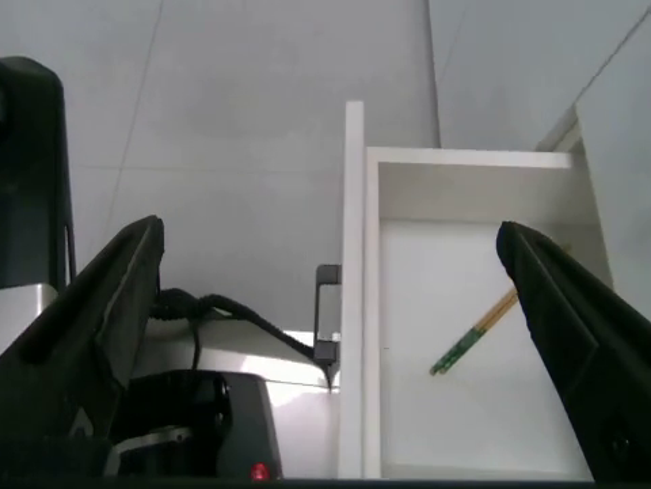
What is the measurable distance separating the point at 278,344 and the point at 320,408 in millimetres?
114

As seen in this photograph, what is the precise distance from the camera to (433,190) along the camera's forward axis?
47.1 cm

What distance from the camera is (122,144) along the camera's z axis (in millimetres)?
1095

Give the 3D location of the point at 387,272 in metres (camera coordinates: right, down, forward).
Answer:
(0.073, 0.034, 0.539)

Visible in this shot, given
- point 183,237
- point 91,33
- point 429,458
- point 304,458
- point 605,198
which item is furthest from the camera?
point 91,33

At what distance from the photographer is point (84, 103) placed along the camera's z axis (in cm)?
115.1

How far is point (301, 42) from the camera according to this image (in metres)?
1.182

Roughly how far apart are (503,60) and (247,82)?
72.2 cm

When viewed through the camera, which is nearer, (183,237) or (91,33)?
(183,237)

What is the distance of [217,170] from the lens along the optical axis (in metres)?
1.049

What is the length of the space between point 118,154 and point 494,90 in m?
0.883

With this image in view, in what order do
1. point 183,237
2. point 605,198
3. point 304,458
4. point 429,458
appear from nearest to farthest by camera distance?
1. point 605,198
2. point 429,458
3. point 304,458
4. point 183,237

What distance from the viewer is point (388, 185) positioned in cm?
46.6

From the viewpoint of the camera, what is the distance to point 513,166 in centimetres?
43.1

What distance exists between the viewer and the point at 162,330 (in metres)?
0.676

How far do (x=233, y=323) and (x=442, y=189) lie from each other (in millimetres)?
402

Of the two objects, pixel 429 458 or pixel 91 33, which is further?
pixel 91 33

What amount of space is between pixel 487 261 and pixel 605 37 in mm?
260

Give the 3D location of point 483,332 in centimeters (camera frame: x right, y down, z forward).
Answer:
(17.9, 10.0, 51.7)

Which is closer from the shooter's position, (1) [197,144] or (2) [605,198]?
(2) [605,198]

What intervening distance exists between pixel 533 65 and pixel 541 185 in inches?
6.04

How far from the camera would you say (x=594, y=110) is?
39.1cm

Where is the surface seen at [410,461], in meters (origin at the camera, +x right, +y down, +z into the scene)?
(0.087, 0.225, 0.464)
